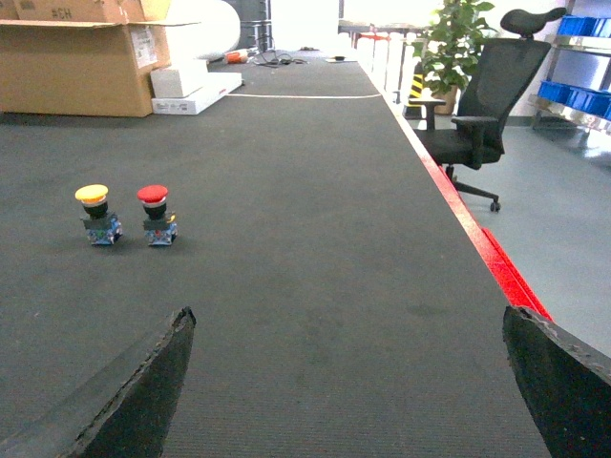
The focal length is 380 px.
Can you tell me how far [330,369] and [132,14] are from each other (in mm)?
1249

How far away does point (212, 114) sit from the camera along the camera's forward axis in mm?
1170

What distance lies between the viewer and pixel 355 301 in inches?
17.02

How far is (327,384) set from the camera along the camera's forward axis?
0.34 meters

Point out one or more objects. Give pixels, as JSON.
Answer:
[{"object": "office chair", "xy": [476, 105]}]

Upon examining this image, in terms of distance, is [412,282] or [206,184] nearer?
[412,282]

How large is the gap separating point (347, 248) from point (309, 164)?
1.121 feet

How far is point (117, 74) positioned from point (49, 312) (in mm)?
882

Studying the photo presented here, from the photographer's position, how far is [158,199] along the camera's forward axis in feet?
1.60

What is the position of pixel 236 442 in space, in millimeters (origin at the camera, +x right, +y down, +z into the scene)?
(-57, 155, 292)

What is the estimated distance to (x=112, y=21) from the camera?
1.03m

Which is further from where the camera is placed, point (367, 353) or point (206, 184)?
point (206, 184)

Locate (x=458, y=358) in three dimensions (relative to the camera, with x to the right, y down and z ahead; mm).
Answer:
(139, 113, 363)

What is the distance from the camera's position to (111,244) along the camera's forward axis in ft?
1.72

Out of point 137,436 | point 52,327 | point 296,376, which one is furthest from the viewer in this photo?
point 52,327

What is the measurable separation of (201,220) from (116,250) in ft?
0.42

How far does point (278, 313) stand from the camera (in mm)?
411

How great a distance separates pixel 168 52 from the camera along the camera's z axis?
1221mm
